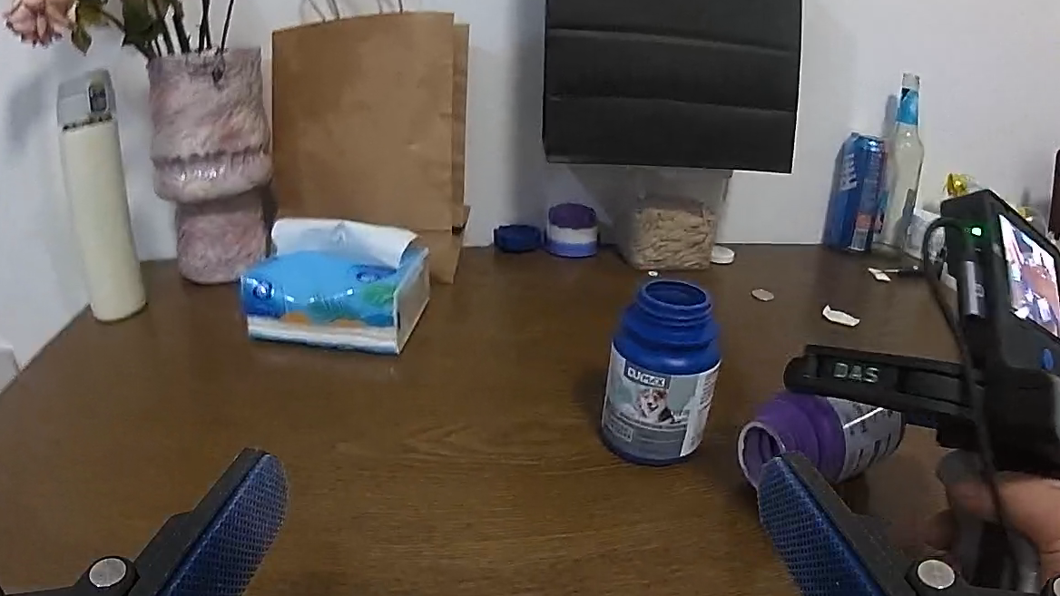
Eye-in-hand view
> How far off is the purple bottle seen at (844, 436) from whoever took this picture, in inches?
9.9
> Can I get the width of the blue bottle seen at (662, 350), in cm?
5.9
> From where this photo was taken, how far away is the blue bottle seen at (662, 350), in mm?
285
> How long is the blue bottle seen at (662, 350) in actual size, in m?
0.106
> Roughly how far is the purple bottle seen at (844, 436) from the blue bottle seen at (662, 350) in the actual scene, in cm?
11.2
